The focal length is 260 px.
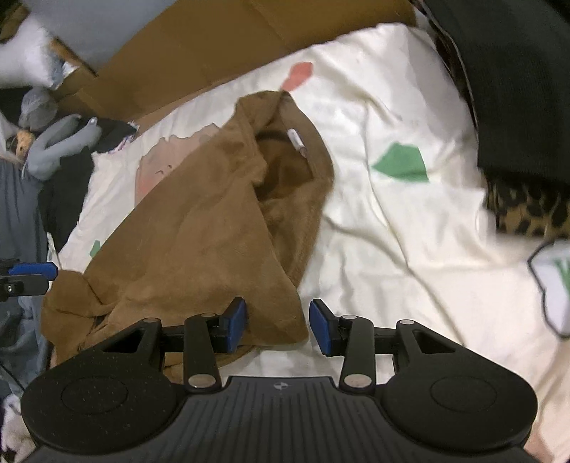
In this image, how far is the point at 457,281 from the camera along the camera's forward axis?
15.0 cm

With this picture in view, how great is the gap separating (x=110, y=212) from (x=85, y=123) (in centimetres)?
48.0

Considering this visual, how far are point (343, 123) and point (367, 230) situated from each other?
131 mm

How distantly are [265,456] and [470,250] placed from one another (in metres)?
0.182

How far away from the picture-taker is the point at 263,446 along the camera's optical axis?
0.124 ft

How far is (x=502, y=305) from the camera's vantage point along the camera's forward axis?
129 mm

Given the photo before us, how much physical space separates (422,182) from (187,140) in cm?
34.5

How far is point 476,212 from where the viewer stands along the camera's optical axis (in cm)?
15.9

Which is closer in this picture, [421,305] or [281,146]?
[421,305]

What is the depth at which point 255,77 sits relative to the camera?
387 mm

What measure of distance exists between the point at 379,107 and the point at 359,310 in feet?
0.655

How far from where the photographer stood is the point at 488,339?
12.5cm

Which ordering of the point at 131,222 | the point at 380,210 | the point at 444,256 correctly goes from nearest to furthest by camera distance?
the point at 444,256, the point at 380,210, the point at 131,222

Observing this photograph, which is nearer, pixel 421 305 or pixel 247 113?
pixel 421 305

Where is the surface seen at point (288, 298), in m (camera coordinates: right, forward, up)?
(0.004, 0.175, -0.039)

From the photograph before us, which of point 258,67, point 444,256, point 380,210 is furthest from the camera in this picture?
point 258,67

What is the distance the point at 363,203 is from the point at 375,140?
0.071 metres

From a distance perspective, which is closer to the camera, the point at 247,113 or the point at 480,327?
the point at 480,327

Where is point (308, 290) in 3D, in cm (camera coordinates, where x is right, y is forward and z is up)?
(2.1, 20.3, -3.9)

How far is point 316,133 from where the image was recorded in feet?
0.795

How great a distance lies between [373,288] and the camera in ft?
0.588

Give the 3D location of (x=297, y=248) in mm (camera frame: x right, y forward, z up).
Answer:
(12, 203, -6)

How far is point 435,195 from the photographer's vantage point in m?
0.181
